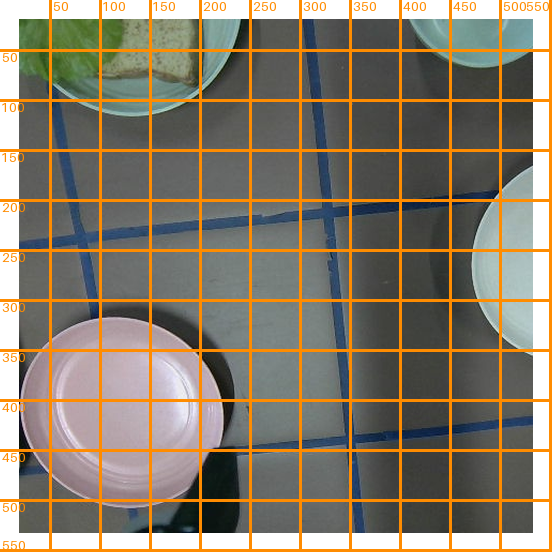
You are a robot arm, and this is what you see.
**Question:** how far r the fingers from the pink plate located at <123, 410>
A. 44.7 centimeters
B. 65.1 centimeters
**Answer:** A. 44.7 centimeters

